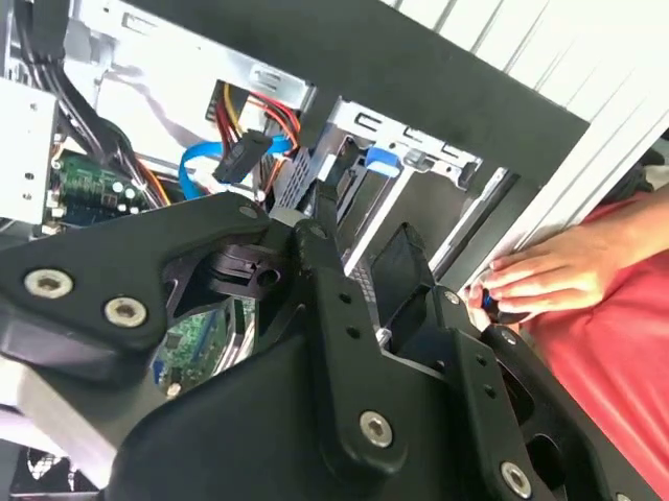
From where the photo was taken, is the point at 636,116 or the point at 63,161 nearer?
the point at 63,161

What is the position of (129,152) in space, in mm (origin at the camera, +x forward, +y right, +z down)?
(259, -128, -60)

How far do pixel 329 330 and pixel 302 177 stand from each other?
0.577 feet

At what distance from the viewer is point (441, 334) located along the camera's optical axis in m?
0.104

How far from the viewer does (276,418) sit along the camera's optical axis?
0.212 ft

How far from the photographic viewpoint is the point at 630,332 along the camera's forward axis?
2.052ft

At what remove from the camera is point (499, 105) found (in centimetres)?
18.2

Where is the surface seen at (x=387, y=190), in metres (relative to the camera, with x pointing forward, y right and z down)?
(0.223, 0.029, -0.031)

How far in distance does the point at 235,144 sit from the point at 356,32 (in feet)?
0.201

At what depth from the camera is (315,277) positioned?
91 mm

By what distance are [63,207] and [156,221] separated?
0.934ft

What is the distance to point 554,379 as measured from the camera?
4.14 inches

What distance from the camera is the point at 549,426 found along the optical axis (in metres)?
0.095

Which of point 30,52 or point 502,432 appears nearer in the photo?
point 502,432

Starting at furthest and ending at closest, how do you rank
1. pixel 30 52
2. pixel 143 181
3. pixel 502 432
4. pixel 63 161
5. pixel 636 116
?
pixel 636 116
pixel 63 161
pixel 143 181
pixel 30 52
pixel 502 432

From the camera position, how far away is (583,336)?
2.264 feet

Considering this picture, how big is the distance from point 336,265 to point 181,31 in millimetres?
103

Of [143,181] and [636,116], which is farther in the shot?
[636,116]

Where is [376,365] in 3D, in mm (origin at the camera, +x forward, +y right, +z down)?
(75, 8, 21)

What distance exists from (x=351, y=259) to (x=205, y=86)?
0.184 meters

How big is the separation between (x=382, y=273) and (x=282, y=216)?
0.047 metres

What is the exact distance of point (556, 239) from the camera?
0.484 m

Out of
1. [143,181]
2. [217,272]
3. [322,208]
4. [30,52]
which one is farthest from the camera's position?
[143,181]
